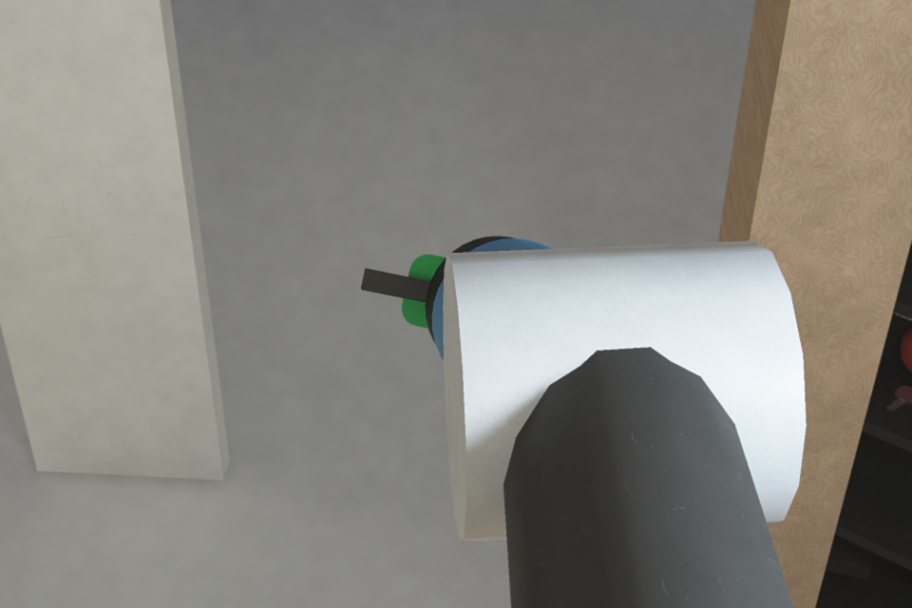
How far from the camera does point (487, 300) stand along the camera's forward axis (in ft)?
1.264

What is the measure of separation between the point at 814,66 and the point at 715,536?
72.9 centimetres

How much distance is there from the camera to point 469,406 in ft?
1.228

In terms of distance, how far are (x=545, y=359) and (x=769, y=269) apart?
0.075 metres

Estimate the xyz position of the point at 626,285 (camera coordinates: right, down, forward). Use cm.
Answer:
(4.9, -0.5, 39.2)

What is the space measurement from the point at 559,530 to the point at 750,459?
84mm

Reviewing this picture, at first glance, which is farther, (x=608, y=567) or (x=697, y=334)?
(x=697, y=334)

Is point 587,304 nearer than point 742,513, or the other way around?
point 742,513

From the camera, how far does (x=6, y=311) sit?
1785 mm

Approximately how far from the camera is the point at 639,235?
2467 millimetres

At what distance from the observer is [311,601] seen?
5.854 ft

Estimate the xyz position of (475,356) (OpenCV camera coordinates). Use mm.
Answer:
(5, 15, 376)

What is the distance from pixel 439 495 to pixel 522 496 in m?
1.605

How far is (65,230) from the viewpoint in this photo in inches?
66.88

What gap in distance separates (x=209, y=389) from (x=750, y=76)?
99.4 centimetres

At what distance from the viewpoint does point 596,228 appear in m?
2.483

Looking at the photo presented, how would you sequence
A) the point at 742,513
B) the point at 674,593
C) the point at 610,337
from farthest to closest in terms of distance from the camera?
the point at 610,337 → the point at 742,513 → the point at 674,593

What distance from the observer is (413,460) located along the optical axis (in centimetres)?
199.7

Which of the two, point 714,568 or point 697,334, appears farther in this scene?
point 697,334

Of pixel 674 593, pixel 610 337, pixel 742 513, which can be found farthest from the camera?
pixel 610 337

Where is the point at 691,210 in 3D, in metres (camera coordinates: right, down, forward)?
(0.442, -0.176, 2.533)

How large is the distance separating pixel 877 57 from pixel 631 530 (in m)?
0.745

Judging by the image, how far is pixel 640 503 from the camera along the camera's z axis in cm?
32.1
